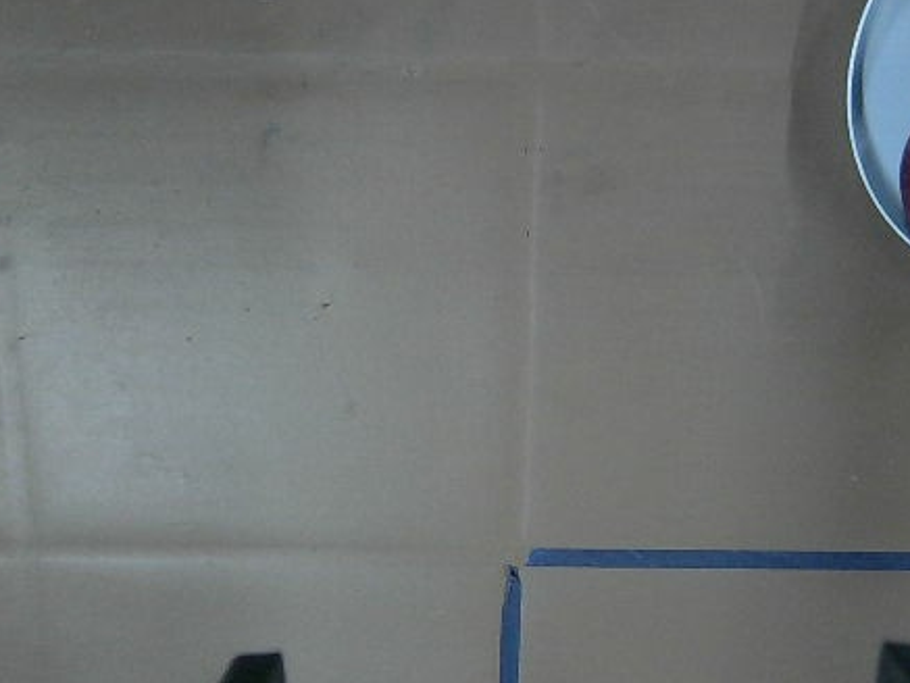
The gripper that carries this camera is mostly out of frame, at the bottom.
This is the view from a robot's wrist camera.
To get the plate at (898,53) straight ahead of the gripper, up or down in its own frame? up
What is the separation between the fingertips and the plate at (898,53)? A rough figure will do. 36 centimeters
